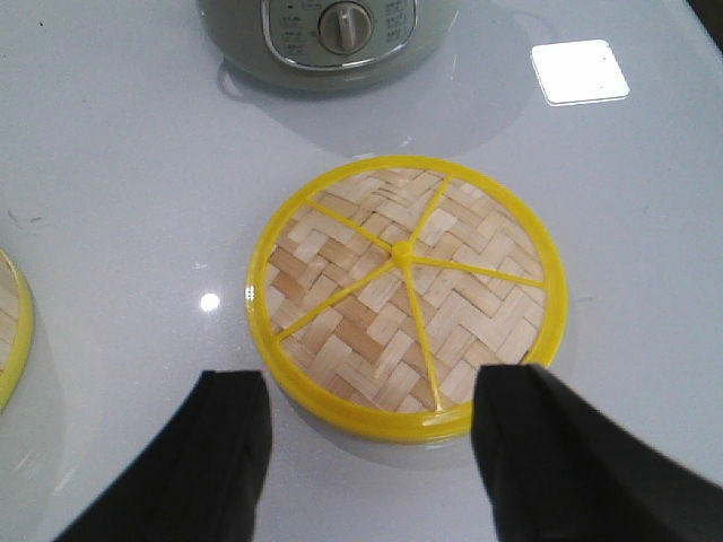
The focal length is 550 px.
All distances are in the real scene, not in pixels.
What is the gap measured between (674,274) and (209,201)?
1.174ft

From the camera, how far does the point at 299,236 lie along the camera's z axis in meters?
0.403

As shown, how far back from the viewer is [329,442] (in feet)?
1.151

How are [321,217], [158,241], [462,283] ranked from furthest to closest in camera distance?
[158,241] → [321,217] → [462,283]

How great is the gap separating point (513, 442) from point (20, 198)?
1.616 feet

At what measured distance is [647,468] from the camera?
74 millimetres

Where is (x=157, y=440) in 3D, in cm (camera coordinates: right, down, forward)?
(-3.1, 2.9, 8.8)

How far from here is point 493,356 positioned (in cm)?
34.8

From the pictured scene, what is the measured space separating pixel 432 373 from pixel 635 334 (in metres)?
0.148

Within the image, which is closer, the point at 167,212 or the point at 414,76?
the point at 167,212

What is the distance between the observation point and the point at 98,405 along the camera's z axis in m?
0.371

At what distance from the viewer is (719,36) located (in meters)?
0.542

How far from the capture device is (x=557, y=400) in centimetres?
9.3

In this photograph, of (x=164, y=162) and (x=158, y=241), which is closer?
(x=158, y=241)

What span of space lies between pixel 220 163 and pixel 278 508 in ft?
0.925

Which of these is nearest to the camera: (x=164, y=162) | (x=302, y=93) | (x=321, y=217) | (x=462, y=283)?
(x=462, y=283)

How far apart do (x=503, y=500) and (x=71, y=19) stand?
66.7 cm

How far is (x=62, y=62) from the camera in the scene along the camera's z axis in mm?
558

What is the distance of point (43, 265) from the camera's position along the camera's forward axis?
0.431 metres

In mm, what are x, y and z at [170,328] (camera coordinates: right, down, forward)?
(-134, 50, 398)

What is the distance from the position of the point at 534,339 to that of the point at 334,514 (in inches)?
6.43

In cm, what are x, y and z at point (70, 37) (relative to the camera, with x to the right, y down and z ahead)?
(-29.6, -22.7, 57.8)
